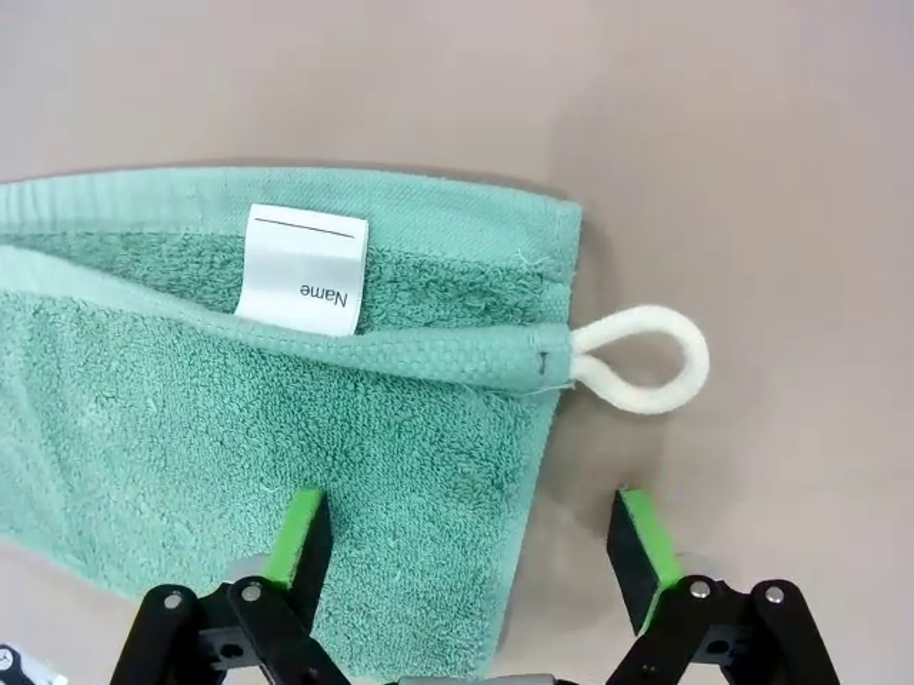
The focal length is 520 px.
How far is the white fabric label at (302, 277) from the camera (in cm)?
12.7
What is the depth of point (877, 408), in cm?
12.0
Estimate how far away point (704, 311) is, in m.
0.118
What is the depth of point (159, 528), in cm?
16.2
